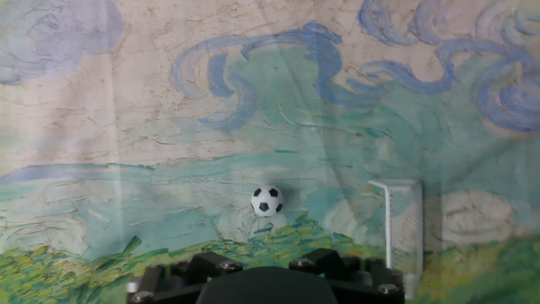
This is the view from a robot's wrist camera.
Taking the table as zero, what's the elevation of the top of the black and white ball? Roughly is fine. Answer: 0.03 metres.
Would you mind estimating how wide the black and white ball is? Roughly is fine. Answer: 0.03 metres.
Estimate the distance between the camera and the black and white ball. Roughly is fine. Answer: 0.39 metres.
